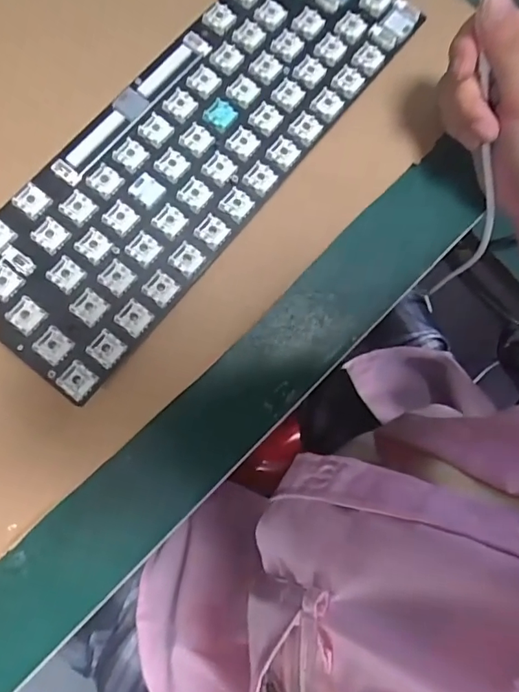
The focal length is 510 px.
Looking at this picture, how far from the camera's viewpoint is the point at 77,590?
0.229 metres

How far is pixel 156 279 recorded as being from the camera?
0.239 meters

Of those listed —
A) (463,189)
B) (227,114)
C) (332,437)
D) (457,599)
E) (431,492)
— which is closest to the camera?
(457,599)

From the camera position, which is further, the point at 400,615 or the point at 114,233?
the point at 114,233

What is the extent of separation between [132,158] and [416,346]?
379mm

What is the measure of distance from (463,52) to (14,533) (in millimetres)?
300

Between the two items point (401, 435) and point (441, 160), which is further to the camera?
point (401, 435)

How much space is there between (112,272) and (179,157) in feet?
0.225

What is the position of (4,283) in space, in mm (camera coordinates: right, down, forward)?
(-118, -29, 229)

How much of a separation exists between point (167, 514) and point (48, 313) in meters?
0.109

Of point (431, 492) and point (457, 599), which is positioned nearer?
point (457, 599)

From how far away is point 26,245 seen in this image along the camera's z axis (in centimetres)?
23.5

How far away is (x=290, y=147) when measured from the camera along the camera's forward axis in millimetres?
259

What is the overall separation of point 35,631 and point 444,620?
0.558 ft

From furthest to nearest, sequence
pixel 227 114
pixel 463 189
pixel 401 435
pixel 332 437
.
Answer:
1. pixel 332 437
2. pixel 401 435
3. pixel 463 189
4. pixel 227 114

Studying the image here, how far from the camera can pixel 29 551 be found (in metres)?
0.228

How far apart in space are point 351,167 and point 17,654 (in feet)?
0.945

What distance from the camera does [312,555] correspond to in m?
0.236

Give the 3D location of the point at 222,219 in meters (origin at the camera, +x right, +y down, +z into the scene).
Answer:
(-0.018, -0.063, 0.248)

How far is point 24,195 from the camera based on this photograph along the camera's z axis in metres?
0.237

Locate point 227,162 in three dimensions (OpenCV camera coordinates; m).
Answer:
(-0.016, -0.093, 0.253)

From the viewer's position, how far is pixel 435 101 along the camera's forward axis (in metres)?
0.289

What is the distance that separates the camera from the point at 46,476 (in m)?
0.231
